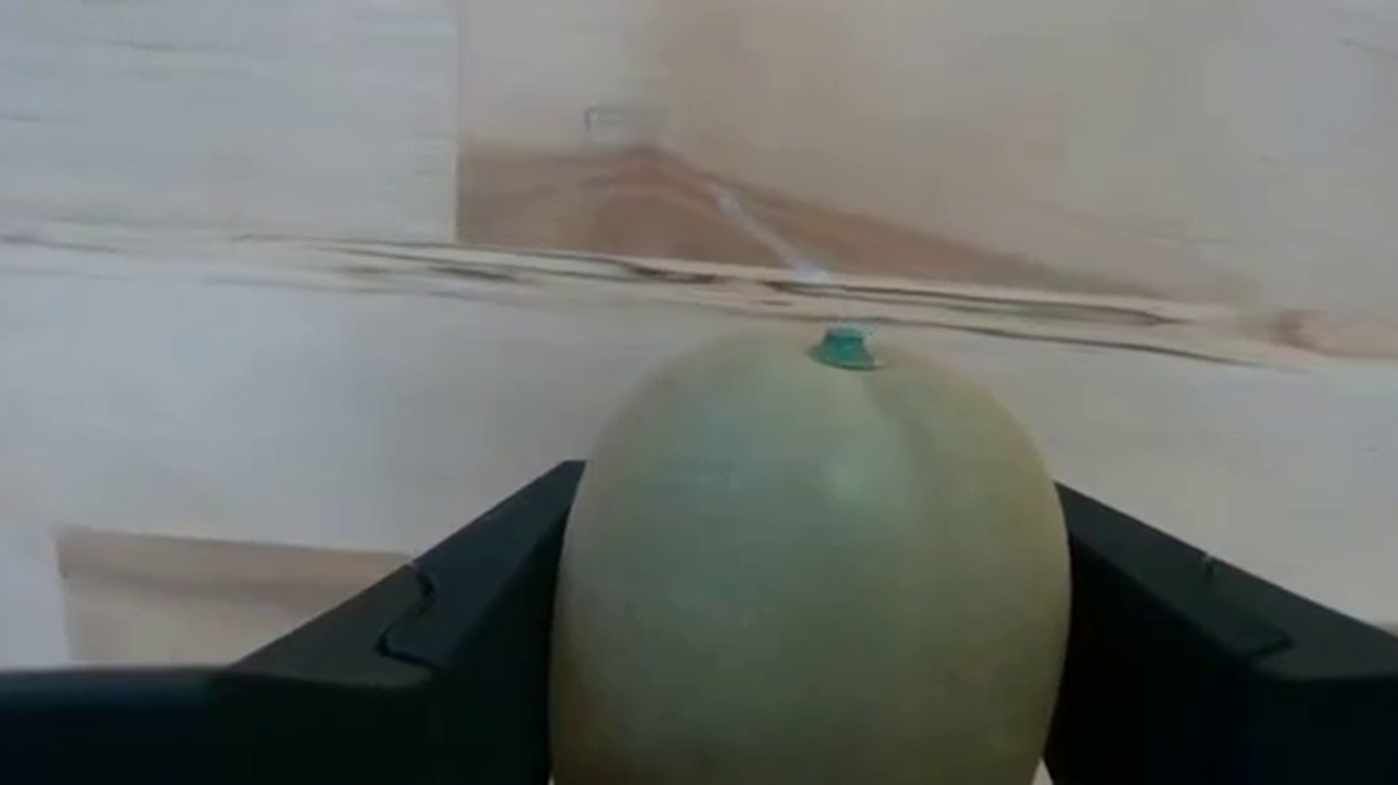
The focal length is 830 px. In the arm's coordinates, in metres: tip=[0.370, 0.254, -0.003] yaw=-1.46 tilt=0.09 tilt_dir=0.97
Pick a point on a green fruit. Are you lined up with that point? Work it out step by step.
Green fruit: pixel (814, 562)
Where the gripper would land: (795, 487)
Offset right in the picture ≈ 0.001 m
Offset up in the picture ≈ 0.012 m, ignoring height (the point only appears below the landing spot because of the viewpoint)
Picture right, in the arm's axes = (cos(yaw), sin(yaw)) = (cos(-1.46), sin(-1.46)) = (0.111, -0.994)
Picture up, in the arm's axes = (-sin(yaw), cos(yaw)) = (0.994, 0.111)
Move = offset right × picture right + offset up × picture up = 0.001 × (0.111, -0.994) + 0.012 × (0.994, 0.111) = (0.012, 0.000) m
Target = tip + move = (0.370, 0.254) + (0.012, 0.000) = (0.382, 0.254) m
Length of the move = √(0.012² + 0.000²) = 0.012 m
Lined up (within 0.02 m)? 0.012 < 0.02, so yes
